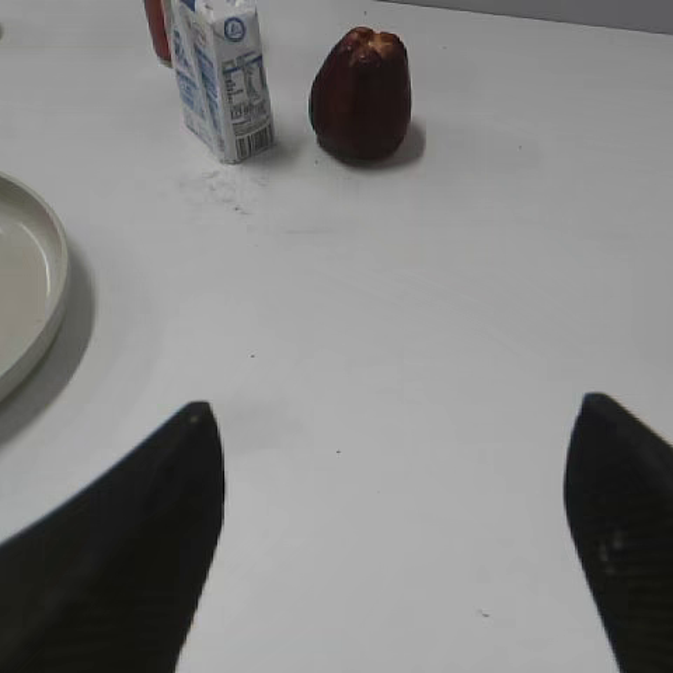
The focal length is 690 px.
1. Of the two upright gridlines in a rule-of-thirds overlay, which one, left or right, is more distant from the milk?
right
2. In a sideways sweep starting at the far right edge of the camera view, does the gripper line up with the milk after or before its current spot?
after
